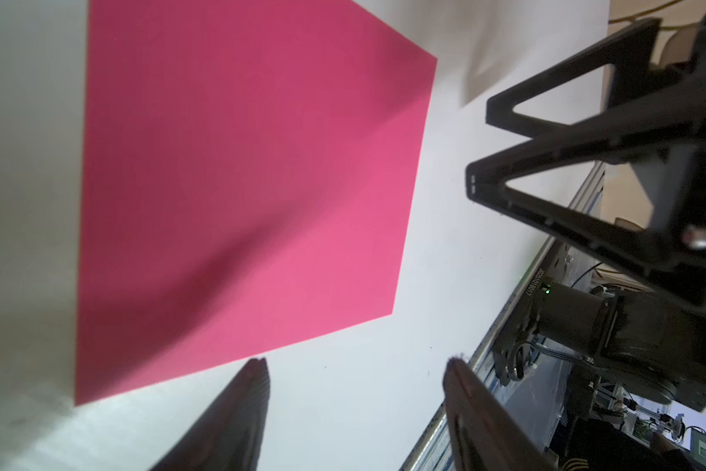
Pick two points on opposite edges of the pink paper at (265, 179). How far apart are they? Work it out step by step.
Physical size ≈ 14.1 cm
Opposite edges: (83, 172), (413, 186)
Size in the image = √((413 - 83)² + (186 - 172)²) = 330 px
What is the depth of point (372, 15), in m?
0.131
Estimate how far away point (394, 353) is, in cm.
19.4
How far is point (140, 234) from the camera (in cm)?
9.1
